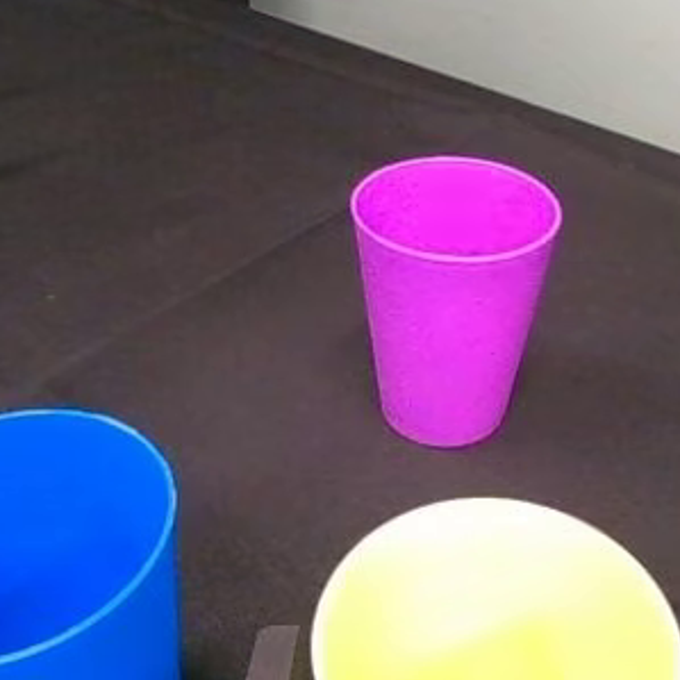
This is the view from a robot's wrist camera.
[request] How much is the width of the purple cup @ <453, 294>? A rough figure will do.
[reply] About 5 centimetres across.
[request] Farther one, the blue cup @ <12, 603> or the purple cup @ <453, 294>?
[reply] The purple cup is the more distant one.
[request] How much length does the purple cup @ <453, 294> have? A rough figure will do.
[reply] That's around 10 centimetres.
